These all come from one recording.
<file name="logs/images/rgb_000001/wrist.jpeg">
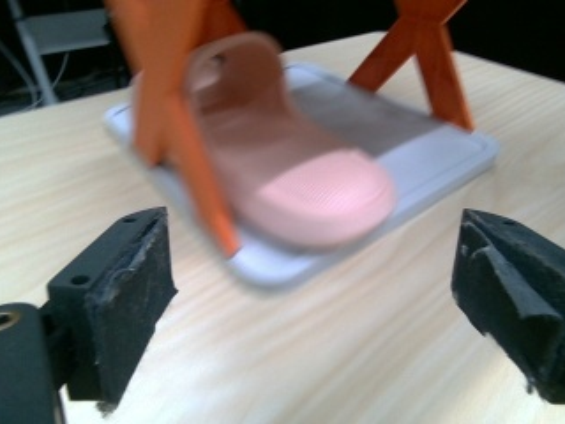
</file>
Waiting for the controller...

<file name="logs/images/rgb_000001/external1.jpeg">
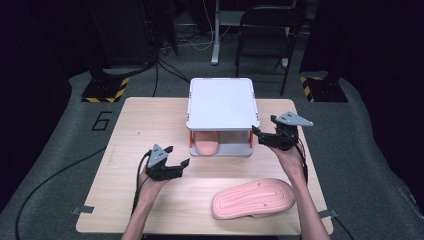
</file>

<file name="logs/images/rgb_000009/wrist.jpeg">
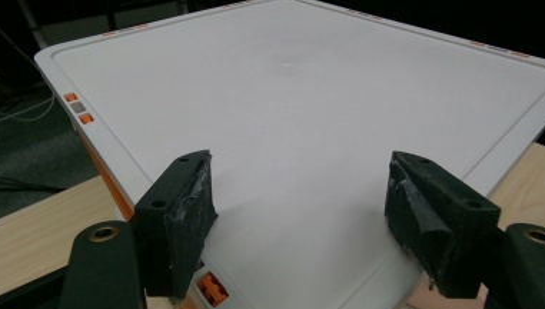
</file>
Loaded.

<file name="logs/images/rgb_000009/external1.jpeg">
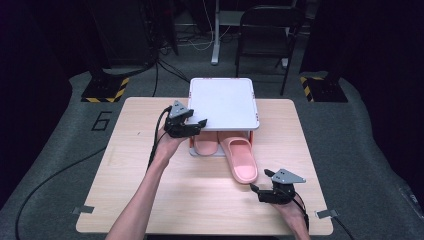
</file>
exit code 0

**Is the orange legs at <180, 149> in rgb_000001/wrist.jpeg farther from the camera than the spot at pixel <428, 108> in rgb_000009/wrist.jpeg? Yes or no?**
yes

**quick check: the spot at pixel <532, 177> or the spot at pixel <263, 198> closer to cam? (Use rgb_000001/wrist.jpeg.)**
the spot at pixel <263, 198>

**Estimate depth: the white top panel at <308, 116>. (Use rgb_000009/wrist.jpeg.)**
14.8 cm

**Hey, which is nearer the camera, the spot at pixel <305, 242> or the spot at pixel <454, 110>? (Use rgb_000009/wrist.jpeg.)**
the spot at pixel <305, 242>

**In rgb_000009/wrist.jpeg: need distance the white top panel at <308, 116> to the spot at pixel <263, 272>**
8.7 cm

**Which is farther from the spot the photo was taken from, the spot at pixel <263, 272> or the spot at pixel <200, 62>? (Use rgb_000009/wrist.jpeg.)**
the spot at pixel <200, 62>

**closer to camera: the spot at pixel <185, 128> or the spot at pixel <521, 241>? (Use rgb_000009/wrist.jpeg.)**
the spot at pixel <521, 241>

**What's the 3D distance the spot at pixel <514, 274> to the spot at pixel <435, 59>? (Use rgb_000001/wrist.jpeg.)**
29.3 cm

